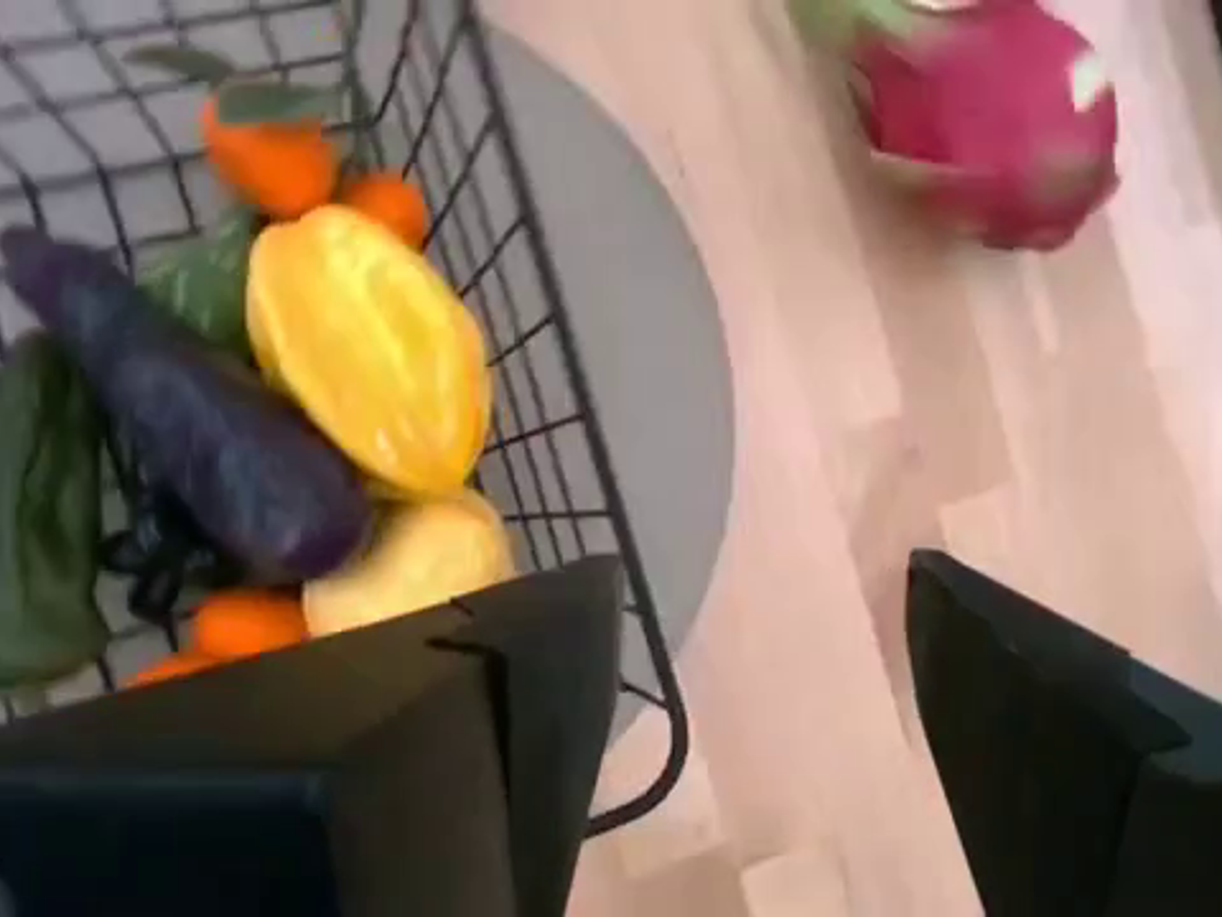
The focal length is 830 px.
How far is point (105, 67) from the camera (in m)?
0.309
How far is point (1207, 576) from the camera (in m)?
0.428
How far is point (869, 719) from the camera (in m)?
0.380
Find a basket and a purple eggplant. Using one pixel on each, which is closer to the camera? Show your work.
Basket: at (14, 128), depth ≈ 30.1 cm
Purple eggplant: at (227, 444), depth ≈ 23.9 cm
Depths: 23.9 < 30.1
Closer to the camera: purple eggplant
